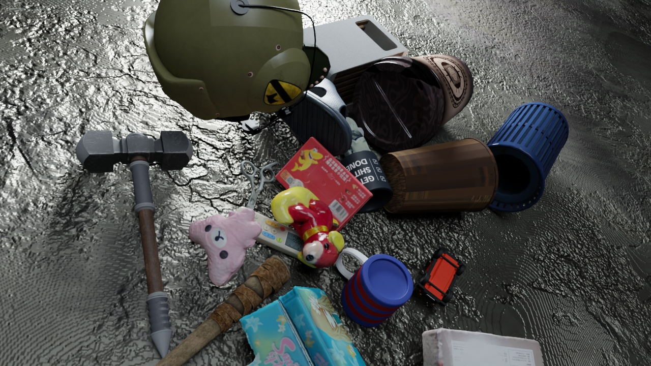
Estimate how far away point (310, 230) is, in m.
0.64
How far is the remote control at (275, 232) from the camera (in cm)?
67.0
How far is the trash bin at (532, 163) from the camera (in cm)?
93.2
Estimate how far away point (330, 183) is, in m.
0.72
